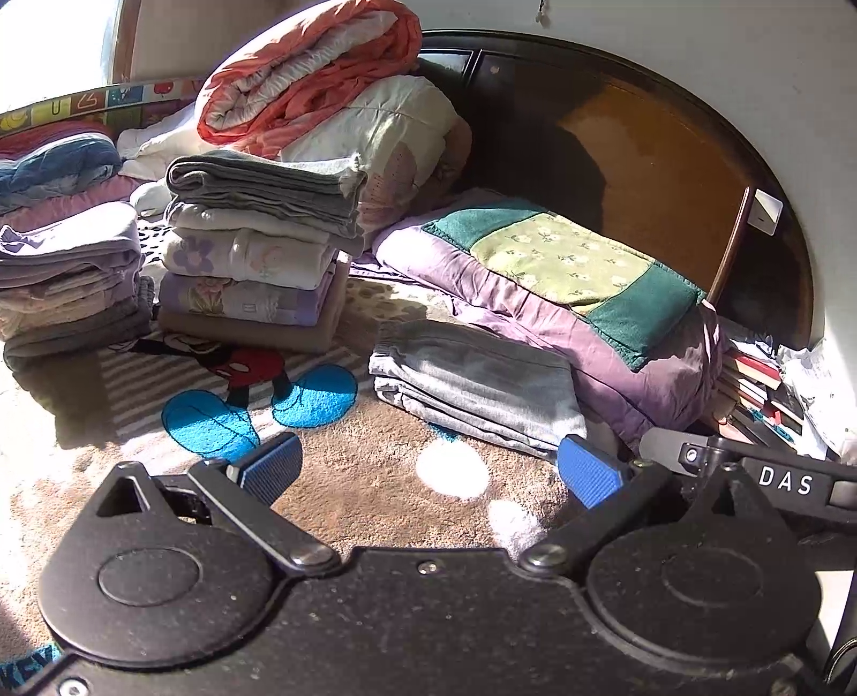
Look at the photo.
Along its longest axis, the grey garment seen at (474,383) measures 0.241 m.
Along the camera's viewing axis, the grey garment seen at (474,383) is 0.424 m out.
